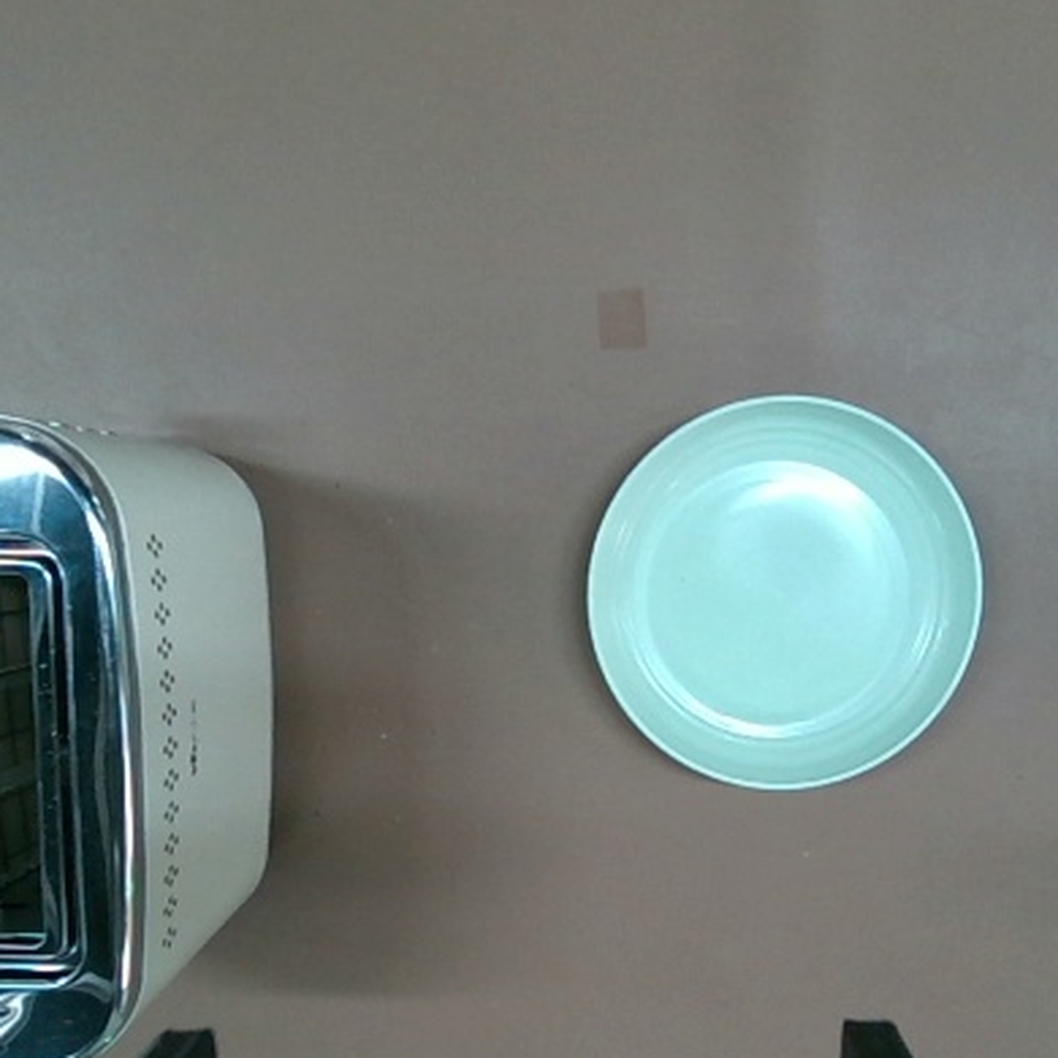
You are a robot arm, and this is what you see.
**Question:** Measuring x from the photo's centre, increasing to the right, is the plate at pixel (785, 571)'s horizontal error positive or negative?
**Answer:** positive

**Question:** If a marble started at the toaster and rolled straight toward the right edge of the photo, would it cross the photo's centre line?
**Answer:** yes

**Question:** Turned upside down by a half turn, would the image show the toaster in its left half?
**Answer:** no

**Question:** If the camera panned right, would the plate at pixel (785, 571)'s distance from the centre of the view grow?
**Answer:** no

